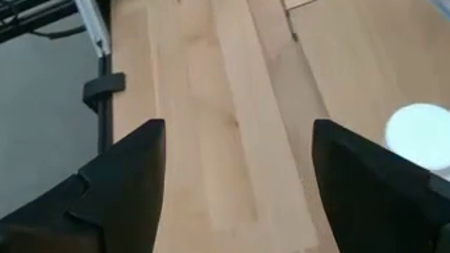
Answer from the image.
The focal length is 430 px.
quick check: the white cap at (424, 129) left or right of the tool tip

Right.

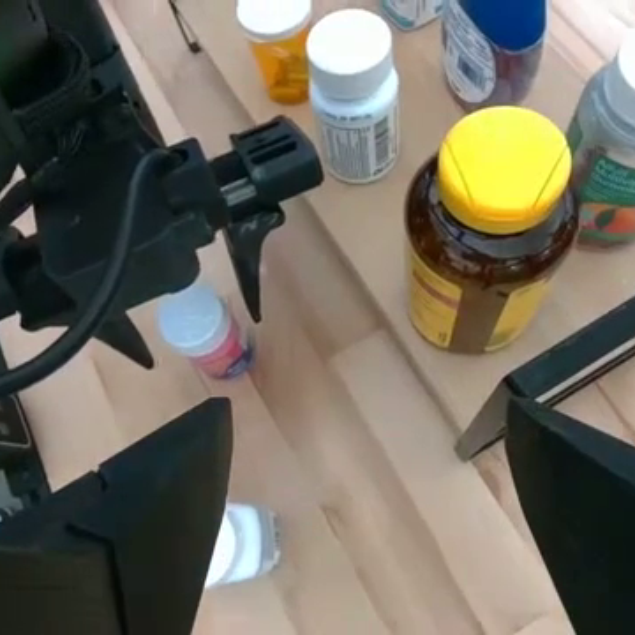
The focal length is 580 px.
quick check: the yellow cap at (505, 149) left or right of the tool tip

Right.

